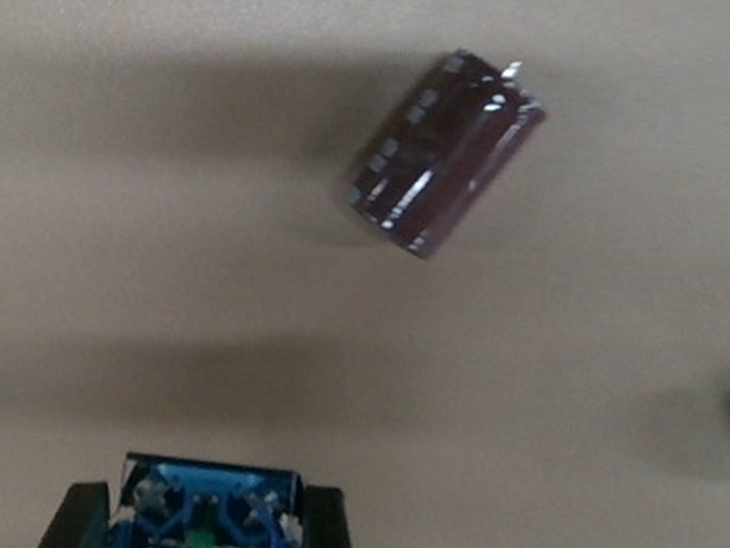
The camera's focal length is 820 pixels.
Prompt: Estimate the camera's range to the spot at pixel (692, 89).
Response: 9.6 inches

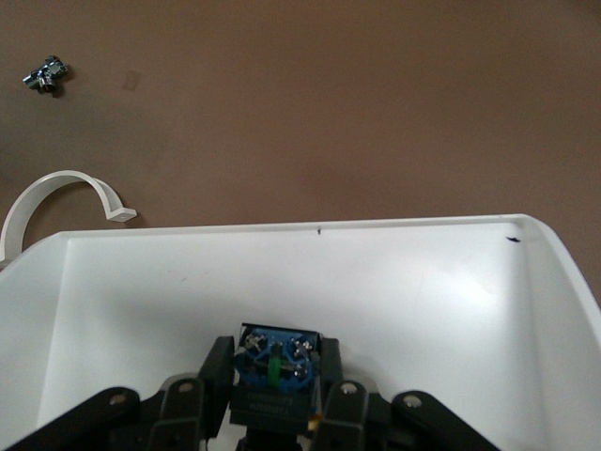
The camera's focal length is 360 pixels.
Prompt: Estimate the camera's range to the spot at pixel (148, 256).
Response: 7.2 inches

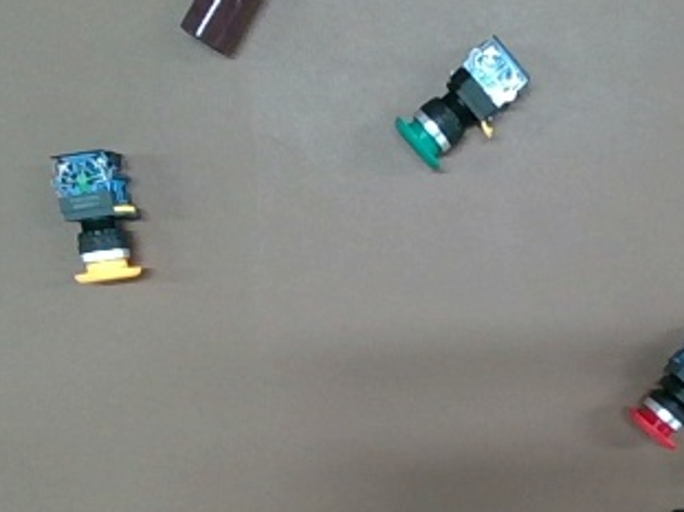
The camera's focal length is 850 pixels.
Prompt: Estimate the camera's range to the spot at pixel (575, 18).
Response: 20.2 inches

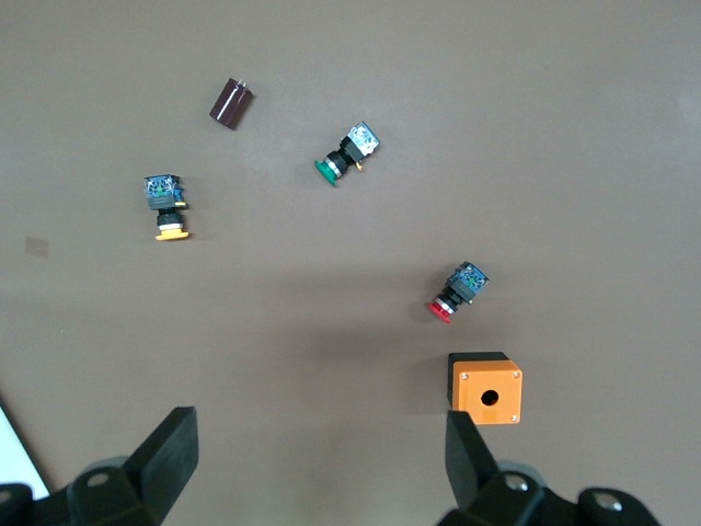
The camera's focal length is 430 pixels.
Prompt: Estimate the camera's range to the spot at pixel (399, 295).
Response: 22.2 inches

